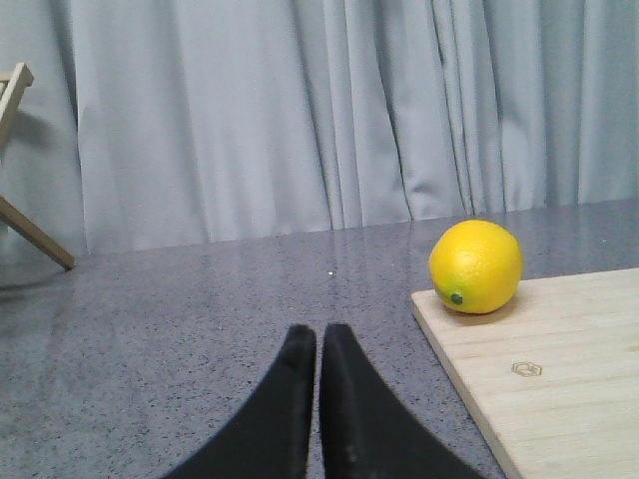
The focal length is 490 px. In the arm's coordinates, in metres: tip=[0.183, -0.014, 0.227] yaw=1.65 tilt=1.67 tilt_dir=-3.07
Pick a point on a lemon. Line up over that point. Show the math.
Lemon: at (475, 261)
Spot straight below the gripper: below the picture
Error right in the picture ≈ 0.110 m
Error up in the picture ≈ 0.224 m
Picture right, in the arm's axes = (cos(yaw), sin(yaw)) = (cos(1.65), sin(1.65)) = (-0.079, 0.997)
Picture up, in the arm's axes = (-sin(yaw), cos(yaw)) = (-0.997, -0.079)
Move = error right × picture right + error up × picture up = 0.110 × (-0.079, 0.997) + 0.224 × (-0.997, -0.079) = (-0.232, 0.092) m
New position = tip + move = (0.183, -0.014) + (-0.232, 0.092) = (-0.049, 0.078) m
Distance to move = √((-0.232)² + 0.092²) = 0.250 m
Lined up already (within 0.02 m)? 0.250 ≥ 0.02, so no
